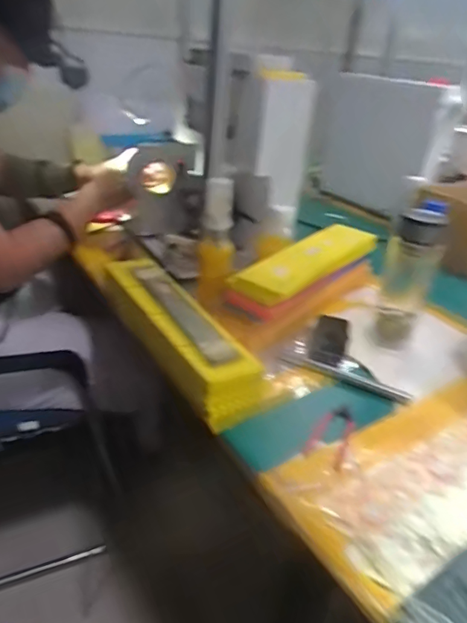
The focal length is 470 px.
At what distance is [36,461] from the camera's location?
1.02 m

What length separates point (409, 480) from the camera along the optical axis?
1.609 feet

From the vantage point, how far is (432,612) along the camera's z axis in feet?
1.23

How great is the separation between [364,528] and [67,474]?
811 millimetres

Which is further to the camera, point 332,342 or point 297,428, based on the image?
point 332,342

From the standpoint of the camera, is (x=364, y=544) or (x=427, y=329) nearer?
(x=364, y=544)

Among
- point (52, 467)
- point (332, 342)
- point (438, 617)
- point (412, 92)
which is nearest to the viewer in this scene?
point (438, 617)

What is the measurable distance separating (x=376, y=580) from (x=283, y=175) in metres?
0.72

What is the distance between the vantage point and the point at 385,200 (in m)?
1.78

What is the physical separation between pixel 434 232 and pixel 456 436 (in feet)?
0.94

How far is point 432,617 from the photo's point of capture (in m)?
0.37

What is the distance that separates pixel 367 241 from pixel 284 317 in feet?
0.86

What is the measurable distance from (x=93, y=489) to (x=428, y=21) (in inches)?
67.24

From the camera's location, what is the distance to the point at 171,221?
1.14 m

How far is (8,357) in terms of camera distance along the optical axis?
3.050 feet

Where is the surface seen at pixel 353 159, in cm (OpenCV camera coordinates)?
(43.4, -54.9, 168.9)

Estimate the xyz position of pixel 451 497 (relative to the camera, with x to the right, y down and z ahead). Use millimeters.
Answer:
(222, 190, 479)

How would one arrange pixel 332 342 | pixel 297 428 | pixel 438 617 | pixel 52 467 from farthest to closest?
pixel 52 467, pixel 332 342, pixel 297 428, pixel 438 617

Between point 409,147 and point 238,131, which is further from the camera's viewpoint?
point 409,147

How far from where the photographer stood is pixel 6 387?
0.95 m

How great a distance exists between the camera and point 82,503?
1.12 m

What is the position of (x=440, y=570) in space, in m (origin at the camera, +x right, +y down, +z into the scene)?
(0.180, 0.225, 0.407)

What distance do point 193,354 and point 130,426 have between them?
2.058 feet
